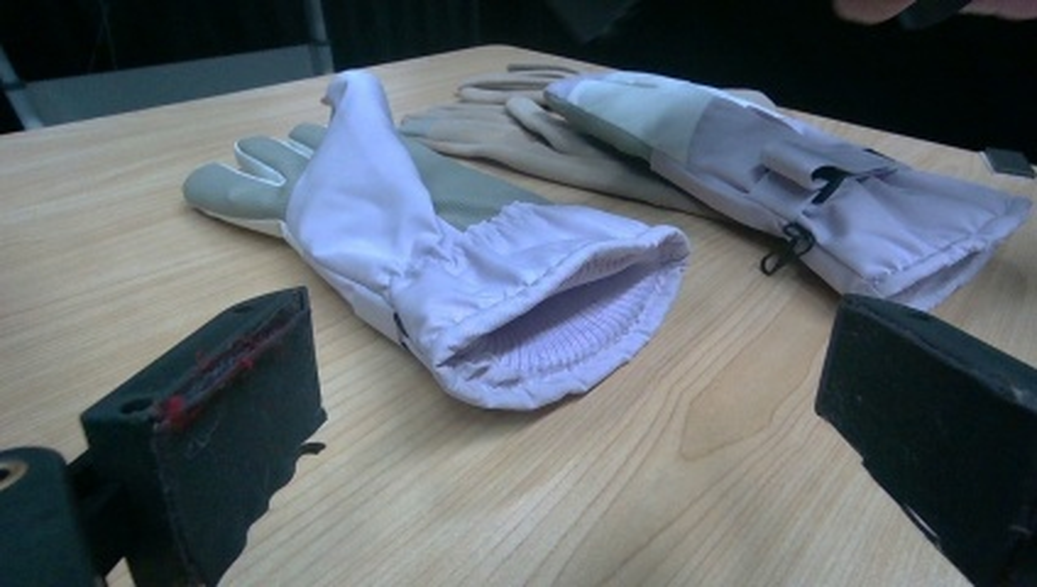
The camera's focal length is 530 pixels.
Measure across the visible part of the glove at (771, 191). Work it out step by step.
Actual size ≈ 21.1 cm
Edge pixels: (565, 118), (980, 265)
Size in the image = √((980 - 565)² + (265 - 118)²) = 440 px
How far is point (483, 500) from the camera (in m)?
0.142
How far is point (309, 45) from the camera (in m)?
0.930
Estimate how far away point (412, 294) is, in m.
0.157
